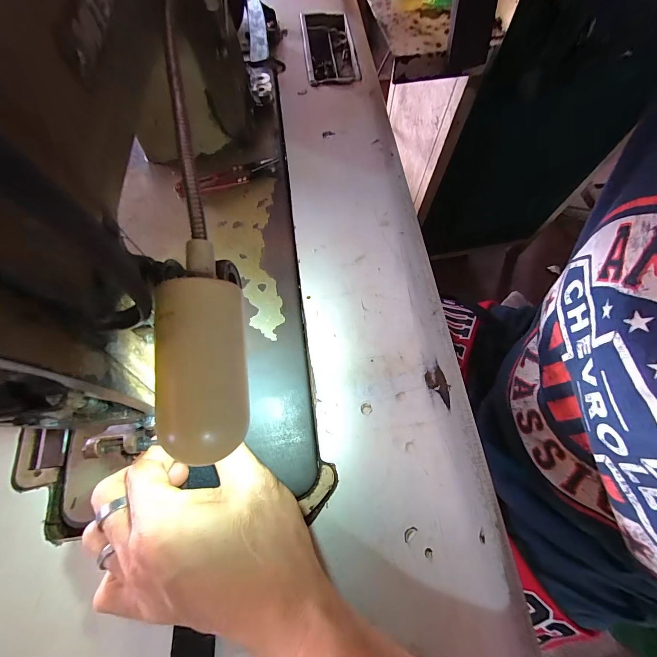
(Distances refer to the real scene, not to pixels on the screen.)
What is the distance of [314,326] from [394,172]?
194 millimetres

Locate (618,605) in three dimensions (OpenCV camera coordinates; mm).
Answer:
(307, 293, 327)

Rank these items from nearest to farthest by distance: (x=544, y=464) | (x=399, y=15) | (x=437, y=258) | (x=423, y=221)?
(x=544, y=464)
(x=399, y=15)
(x=423, y=221)
(x=437, y=258)

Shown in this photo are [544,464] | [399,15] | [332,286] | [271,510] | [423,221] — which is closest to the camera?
[271,510]

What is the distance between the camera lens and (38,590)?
0.189 m

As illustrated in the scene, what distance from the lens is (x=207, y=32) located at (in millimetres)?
224

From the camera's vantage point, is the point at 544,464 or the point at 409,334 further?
the point at 544,464

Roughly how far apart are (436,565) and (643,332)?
18.7 cm

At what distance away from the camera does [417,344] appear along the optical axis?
248 mm

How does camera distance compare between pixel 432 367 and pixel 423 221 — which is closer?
pixel 432 367

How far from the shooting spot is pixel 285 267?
10.74 inches

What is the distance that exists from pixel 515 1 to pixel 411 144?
323 mm

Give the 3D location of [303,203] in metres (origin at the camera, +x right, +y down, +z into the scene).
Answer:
(-0.024, -0.122, 0.301)

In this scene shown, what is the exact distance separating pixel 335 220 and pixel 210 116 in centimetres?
14.8

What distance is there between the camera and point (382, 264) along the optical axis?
27.4 centimetres

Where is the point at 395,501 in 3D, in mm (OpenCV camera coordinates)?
(45, 116, 207)

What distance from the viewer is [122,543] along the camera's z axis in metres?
0.157

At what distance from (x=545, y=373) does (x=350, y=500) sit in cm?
21.2

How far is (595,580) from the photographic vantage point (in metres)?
0.331

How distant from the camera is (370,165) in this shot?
31.6 centimetres

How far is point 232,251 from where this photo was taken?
278 millimetres

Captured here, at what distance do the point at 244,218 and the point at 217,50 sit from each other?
4.86 inches

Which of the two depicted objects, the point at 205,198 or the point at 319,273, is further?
the point at 205,198
